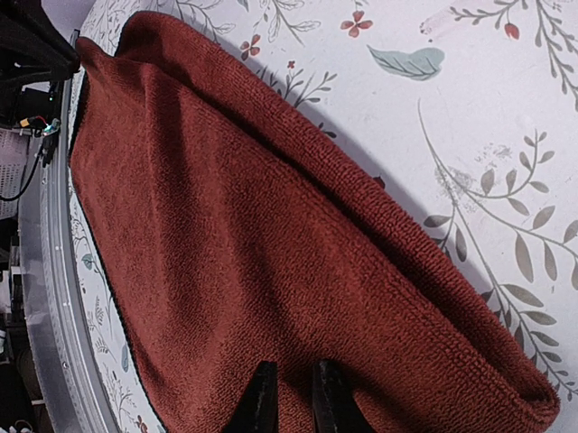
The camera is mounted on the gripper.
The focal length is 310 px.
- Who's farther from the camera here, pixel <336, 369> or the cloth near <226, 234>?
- It would be the cloth near <226, 234>.
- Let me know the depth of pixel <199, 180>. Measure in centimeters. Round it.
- I'd estimate 13 cm.
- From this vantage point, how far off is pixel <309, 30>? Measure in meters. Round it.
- About 0.11 m.
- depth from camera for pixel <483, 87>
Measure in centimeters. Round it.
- Close to 7 cm.
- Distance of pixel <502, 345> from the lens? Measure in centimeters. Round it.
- It's about 6 cm away.
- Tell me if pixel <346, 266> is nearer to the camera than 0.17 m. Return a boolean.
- True
